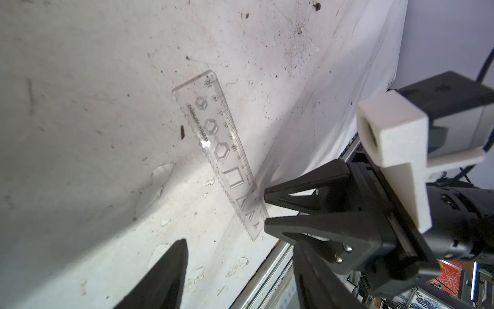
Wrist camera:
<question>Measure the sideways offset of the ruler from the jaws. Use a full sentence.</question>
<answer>To line the gripper up with the ruler, it needs to move 28 millimetres left.</answer>
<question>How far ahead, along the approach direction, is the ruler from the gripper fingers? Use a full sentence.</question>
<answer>The axial distance from the jaws to the ruler is 54 millimetres.</answer>
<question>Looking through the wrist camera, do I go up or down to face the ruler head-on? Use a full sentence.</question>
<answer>To face the ruler head-on, the arm should shift in its camera frame up.</answer>
